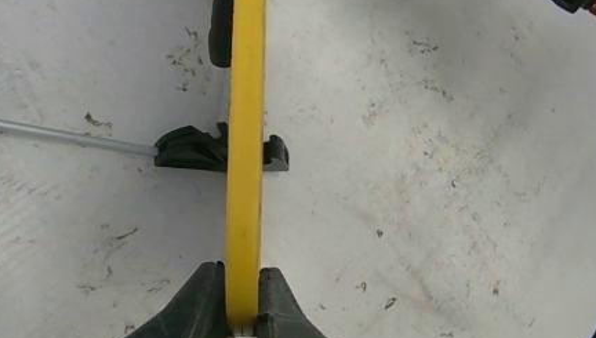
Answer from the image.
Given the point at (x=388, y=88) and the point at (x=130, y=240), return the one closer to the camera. the point at (x=130, y=240)
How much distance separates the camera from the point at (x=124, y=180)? 30.5 cm
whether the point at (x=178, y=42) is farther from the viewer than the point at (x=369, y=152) no
